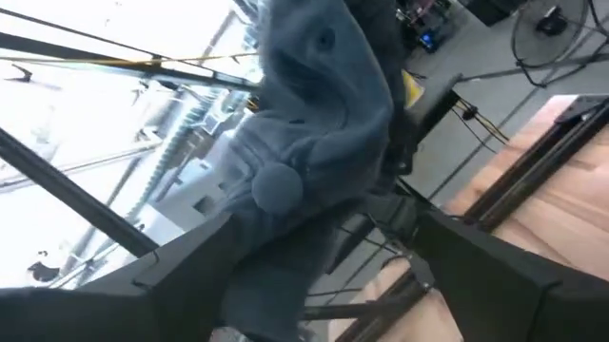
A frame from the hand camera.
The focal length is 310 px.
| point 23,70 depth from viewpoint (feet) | 7 |
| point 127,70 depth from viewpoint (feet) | 7 |
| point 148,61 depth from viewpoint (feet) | 7 |
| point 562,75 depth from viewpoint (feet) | 8 |
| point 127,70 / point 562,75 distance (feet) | 10 |
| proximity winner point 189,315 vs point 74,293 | point 74,293 |
